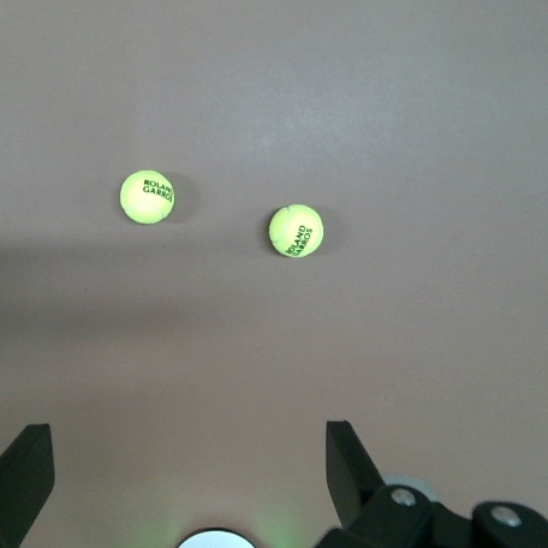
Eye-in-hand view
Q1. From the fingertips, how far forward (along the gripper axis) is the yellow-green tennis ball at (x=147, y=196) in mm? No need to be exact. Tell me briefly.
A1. 420 millimetres in the pointing direction.

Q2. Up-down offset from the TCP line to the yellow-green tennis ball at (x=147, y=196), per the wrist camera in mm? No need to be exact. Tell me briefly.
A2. 91 millimetres up in the tool frame.

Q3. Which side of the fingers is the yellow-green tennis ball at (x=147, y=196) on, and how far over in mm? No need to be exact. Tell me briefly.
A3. Looks like 74 millimetres left.

